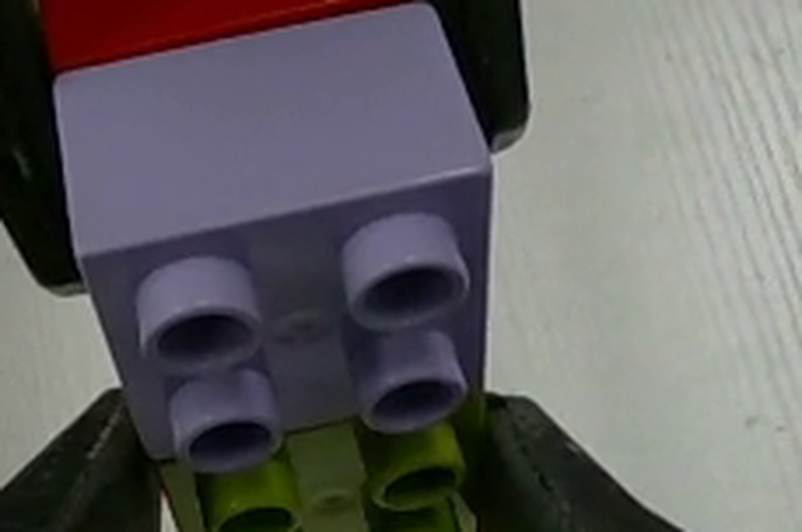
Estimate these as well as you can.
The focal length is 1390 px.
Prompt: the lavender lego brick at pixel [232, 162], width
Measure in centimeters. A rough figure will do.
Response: approx. 3 centimeters

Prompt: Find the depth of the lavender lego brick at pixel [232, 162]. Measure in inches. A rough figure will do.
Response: approx. 4 inches

